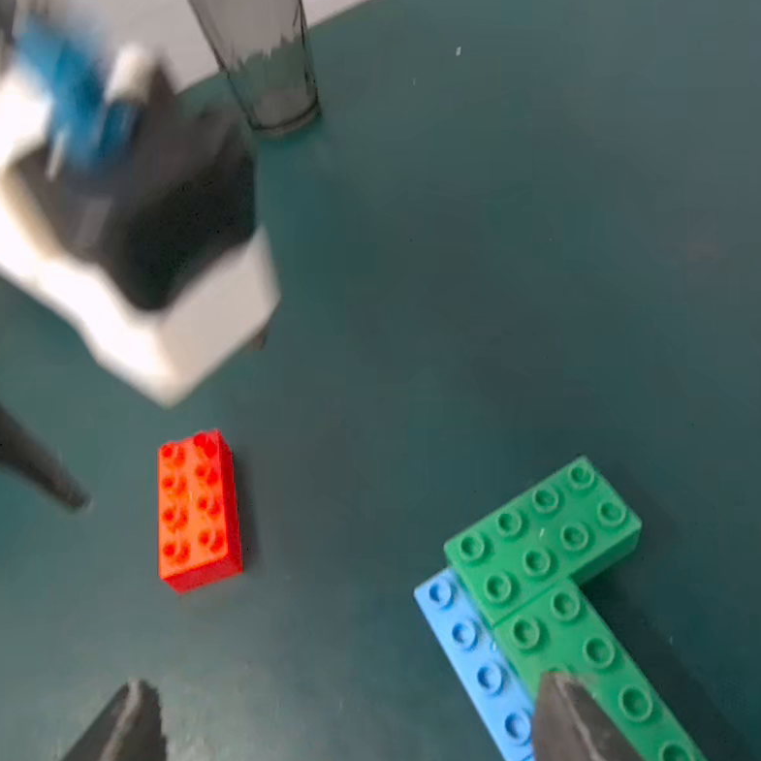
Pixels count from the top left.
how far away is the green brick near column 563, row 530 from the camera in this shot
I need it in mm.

244 mm.

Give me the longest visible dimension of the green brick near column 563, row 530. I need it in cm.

6.7 cm.

